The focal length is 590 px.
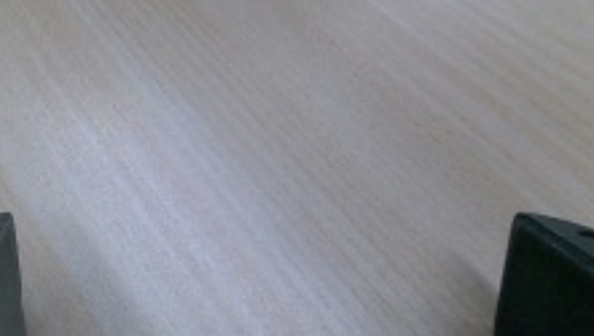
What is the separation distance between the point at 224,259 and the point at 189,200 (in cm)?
1.4

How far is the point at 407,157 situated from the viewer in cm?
12.4

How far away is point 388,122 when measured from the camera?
5.06 inches

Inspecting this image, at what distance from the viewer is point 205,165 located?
0.118 meters

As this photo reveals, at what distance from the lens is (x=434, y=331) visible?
10.5 cm

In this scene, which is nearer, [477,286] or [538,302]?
[538,302]

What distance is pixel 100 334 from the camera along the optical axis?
97 millimetres

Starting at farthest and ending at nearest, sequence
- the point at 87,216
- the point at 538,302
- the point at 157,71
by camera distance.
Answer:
the point at 157,71 → the point at 87,216 → the point at 538,302

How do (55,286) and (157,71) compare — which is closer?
(55,286)

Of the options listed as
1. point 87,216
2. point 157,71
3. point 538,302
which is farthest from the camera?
point 157,71

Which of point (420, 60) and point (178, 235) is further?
point (420, 60)

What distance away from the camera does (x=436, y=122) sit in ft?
0.426

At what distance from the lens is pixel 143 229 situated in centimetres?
10.8

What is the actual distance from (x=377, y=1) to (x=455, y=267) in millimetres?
69

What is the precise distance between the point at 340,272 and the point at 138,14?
7.8 cm

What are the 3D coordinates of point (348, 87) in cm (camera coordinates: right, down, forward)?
(1.1, -1.7, 13.2)

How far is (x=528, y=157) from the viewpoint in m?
0.128

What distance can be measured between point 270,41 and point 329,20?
0.016m

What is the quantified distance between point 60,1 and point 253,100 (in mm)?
55

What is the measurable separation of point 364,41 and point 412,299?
0.203ft

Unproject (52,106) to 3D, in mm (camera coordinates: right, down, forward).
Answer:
(-53, -13, 121)

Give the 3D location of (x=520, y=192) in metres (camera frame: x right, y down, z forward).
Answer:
(0.043, 0.005, 0.123)

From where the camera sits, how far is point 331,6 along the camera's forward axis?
145mm
